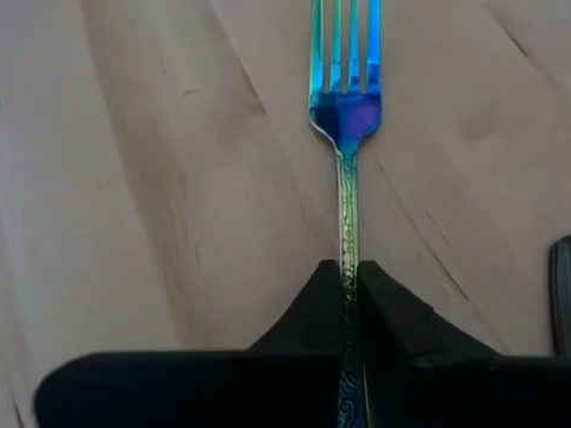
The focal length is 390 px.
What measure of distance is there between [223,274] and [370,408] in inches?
1.81

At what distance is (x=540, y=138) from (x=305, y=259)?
2.72 inches

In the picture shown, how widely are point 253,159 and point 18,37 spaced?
3.31 inches

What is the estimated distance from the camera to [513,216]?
0.09 m

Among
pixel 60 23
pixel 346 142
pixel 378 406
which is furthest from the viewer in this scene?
pixel 60 23

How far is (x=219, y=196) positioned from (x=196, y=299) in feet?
0.09

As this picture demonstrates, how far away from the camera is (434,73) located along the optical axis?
4.07 inches

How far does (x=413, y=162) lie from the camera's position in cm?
9.7

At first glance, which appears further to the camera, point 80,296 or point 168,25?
point 168,25

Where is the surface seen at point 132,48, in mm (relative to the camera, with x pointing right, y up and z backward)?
(-44, 49, -117)

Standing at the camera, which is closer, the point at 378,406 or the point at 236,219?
the point at 378,406

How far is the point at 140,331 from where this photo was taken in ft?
0.31

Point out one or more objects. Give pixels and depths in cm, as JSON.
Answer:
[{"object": "blue fork", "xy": [346, 113], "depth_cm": 10.0}]

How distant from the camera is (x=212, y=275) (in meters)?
0.10

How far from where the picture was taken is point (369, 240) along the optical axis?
0.304 feet

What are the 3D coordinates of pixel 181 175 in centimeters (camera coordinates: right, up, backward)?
(-2.7, 1.0, -10.4)

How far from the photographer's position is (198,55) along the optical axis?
11.4 cm

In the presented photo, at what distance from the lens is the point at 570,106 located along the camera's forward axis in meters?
0.10
